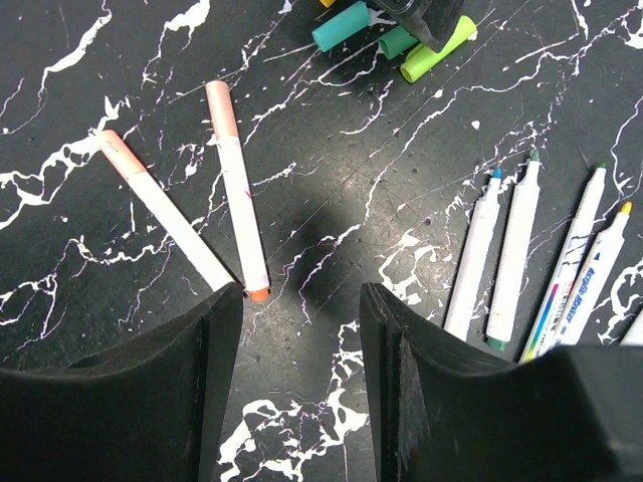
> Could you estimate how far the spot at pixel column 189, row 223 is from the camera?
Roughly 22.8cm.
> How far back from the lens is the spot at pixel column 527, row 328?
Roughly 22.7cm.
> The spot at pixel column 49, row 226 — depth?
Roughly 23.1cm.
> At what distance from the camera does the spot at pixel column 189, row 247 appear?
Roughly 22.4cm.
> Can you tell how far the spot at pixel column 468, row 273 is from the camera?
Roughly 21.7cm.
